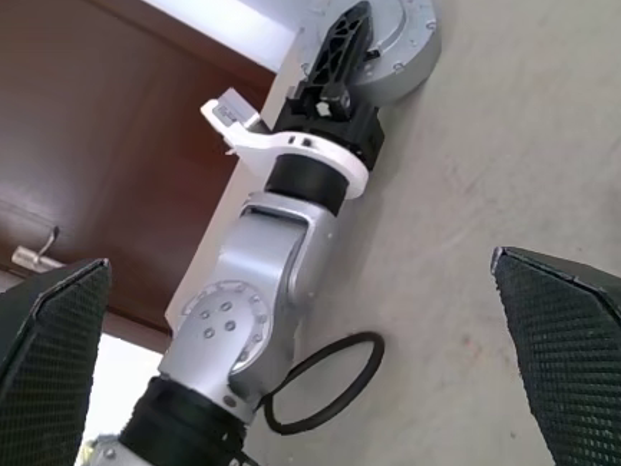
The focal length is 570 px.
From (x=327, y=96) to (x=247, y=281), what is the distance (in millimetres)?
111

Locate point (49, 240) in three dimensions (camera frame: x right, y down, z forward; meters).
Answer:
(-0.513, 0.015, 1.066)

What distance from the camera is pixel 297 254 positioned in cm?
29.3

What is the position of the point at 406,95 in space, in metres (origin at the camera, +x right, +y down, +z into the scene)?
(0.058, -0.084, 0.353)

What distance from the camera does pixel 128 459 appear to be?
25.3 cm

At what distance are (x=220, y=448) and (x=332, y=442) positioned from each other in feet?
0.178

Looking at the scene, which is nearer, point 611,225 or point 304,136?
point 611,225

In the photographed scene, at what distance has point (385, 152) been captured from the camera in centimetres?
35.0

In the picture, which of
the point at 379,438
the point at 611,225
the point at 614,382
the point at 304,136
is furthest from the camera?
the point at 304,136

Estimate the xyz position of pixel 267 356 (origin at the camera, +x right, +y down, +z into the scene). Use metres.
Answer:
(-0.021, 0.059, 0.274)

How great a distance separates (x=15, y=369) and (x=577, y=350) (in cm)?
7.3

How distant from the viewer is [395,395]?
0.842 feet

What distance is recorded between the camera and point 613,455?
0.249ft

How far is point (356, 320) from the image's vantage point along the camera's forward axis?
1.000 feet

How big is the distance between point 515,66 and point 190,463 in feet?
0.785

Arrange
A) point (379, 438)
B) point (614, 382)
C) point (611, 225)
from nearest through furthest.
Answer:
point (614, 382) → point (611, 225) → point (379, 438)

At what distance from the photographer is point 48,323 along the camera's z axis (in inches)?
2.78

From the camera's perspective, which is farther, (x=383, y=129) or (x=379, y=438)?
(x=383, y=129)

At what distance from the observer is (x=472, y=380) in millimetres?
223

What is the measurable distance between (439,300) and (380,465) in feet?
0.246

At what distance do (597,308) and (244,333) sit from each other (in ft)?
0.688

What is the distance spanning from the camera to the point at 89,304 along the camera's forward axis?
8.9cm

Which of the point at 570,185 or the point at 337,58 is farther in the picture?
the point at 337,58
